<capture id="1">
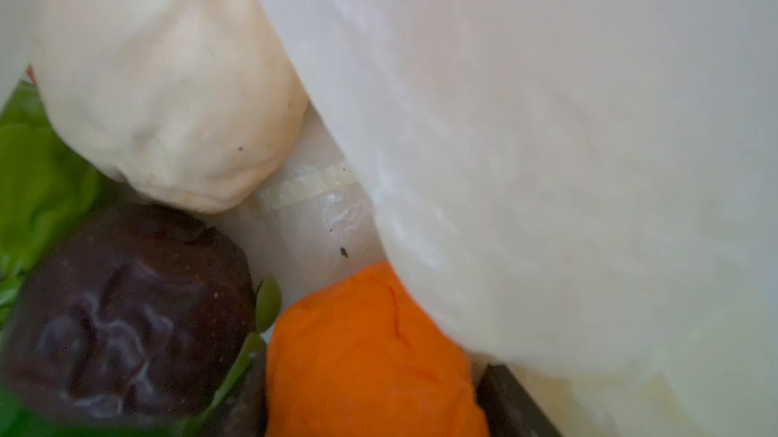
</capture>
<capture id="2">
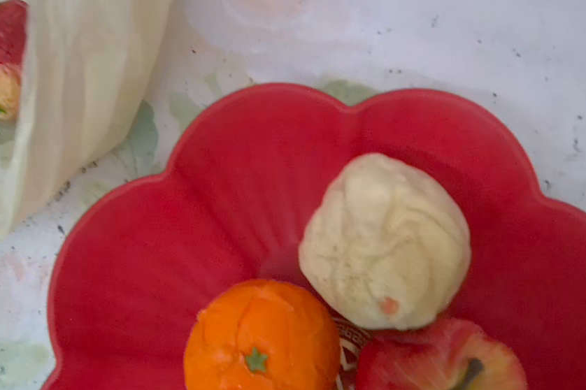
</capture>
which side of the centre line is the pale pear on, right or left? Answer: Right.
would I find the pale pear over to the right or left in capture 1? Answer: Left.
